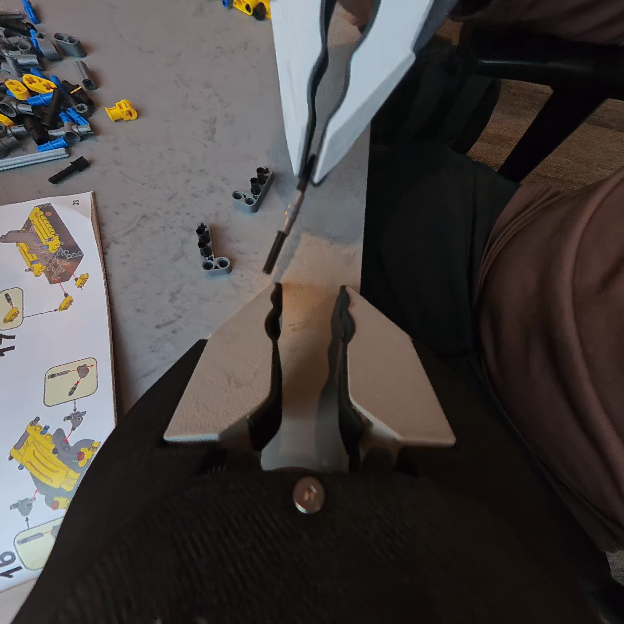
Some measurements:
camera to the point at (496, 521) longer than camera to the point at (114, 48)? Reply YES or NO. NO
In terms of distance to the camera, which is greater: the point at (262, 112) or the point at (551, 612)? My answer is the point at (262, 112).
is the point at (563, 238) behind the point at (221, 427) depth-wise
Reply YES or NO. YES
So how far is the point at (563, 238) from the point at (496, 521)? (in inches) It comes to 10.0 inches.
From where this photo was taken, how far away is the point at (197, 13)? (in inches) Approximately 8.0 inches.
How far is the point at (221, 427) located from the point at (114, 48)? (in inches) About 10.7 inches.
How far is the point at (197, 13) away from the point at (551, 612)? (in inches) Approximately 13.5 inches.
